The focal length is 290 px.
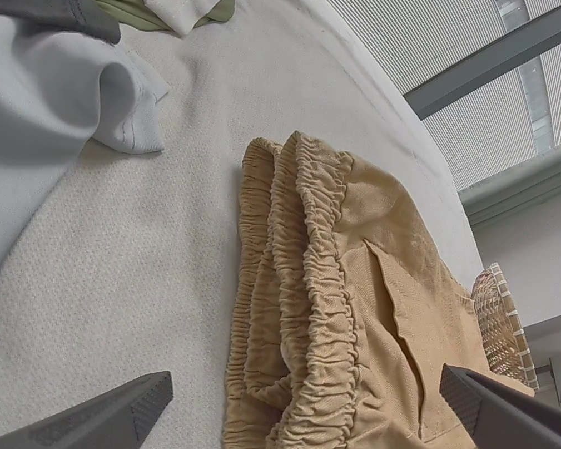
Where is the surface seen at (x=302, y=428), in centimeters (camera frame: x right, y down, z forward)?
(0.6, 6.6, 8.1)

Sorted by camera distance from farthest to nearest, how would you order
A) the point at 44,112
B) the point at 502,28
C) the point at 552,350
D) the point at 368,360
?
1. the point at 552,350
2. the point at 502,28
3. the point at 368,360
4. the point at 44,112

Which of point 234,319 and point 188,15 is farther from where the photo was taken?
point 188,15

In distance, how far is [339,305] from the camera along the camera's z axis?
0.347ft

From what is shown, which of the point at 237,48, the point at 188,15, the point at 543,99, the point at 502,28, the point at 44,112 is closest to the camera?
the point at 44,112

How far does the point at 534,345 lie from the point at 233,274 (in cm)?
240.4

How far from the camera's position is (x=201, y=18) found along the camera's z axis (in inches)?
7.81

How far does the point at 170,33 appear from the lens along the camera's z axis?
173 mm

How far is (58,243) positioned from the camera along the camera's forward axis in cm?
8.7

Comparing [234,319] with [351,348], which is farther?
[234,319]

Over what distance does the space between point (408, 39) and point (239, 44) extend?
3.970ft

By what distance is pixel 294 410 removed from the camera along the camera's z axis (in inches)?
3.30

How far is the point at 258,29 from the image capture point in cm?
27.1

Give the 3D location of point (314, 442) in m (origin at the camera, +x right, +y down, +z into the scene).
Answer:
(0.010, 0.072, 0.080)

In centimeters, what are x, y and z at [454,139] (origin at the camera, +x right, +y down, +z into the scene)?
(92.0, -46.0, 134.8)

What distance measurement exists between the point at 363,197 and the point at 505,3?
1.491 metres

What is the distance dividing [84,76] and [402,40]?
4.502 ft

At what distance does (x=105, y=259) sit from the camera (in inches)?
3.86

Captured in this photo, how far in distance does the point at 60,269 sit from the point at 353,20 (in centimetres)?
131.2

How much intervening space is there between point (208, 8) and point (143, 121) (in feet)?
0.492

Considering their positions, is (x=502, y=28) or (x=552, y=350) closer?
(x=502, y=28)

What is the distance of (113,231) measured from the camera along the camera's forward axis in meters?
0.104

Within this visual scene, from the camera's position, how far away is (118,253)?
10.2 centimetres
